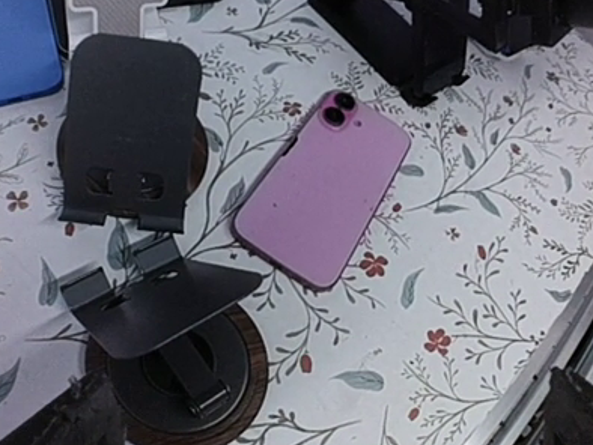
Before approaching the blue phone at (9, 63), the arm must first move 0.211 metres left and 0.013 metres up.
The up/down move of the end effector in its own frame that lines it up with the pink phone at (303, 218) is 0.082 metres down.
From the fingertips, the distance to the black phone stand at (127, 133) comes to 0.199 metres.
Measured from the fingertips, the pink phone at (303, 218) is 0.212 metres away.
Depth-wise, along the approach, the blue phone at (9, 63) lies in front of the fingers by 0.220 metres.
